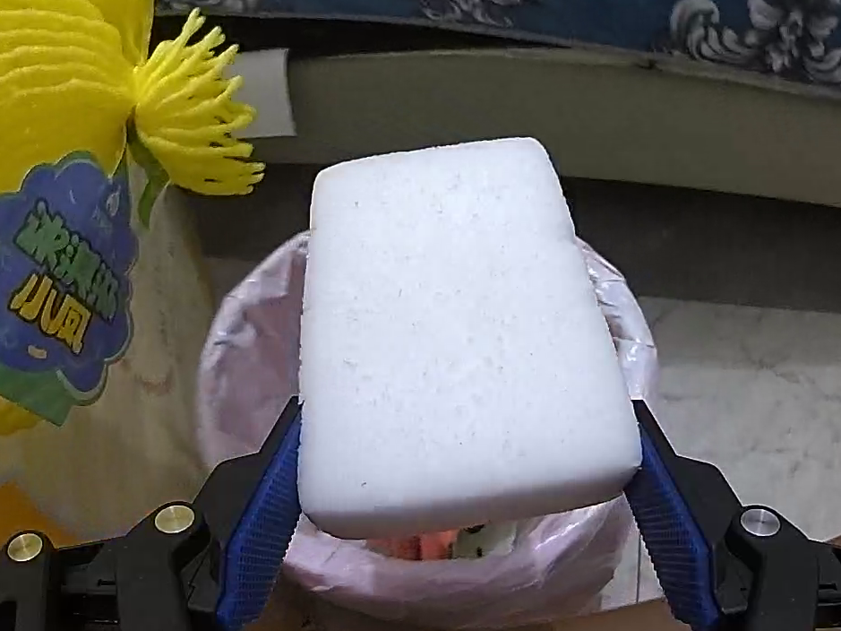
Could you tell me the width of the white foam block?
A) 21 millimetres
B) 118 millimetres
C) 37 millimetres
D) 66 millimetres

D

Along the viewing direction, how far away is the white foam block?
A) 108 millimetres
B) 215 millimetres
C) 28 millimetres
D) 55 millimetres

A

